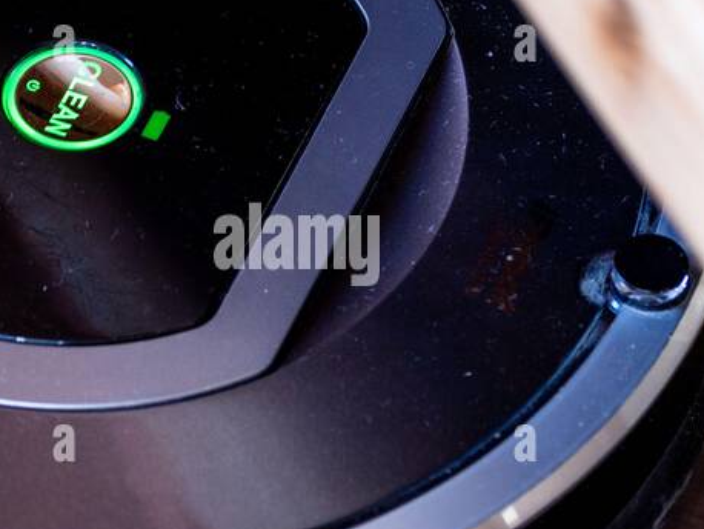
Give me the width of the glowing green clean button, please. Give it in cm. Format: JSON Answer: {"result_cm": 3.8}
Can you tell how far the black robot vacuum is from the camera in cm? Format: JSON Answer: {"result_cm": 83.6}
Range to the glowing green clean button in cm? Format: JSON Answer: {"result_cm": 86.4}
